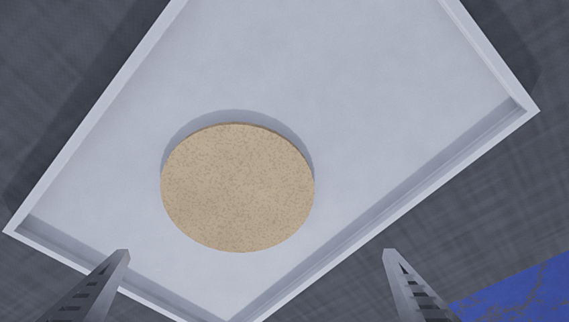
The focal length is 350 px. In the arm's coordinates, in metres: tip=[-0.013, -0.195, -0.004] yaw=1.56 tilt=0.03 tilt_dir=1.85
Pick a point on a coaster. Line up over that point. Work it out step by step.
Coaster: pixel (237, 187)
Going straight down, the gripper lands at: (259, 183)
Error right in the picture ≈ -0.012 m
Error up in the picture ≈ -0.002 m
Picture right, in the arm's axes = (cos(yaw), sin(yaw)) = (cos(1.56), sin(1.56)) = (0.011, 1.000)
Picture up, in the arm's axes = (-sin(yaw), cos(yaw)) = (-1.000, 0.011)
Move = error right × picture right + error up × picture up = -0.012 × (0.011, 1.000) + (-0.002) × (-1.000, 0.011) = (0.002, -0.012) m
Goal = tip + move = (-0.013, -0.195) + (0.002, -0.012) = (-0.011, -0.207) m
Length of the move = √(0.002² + (-0.012)²) = 0.012 m
Lined up before moving (within 0.02 m)? 0.012 < 0.02, so yes
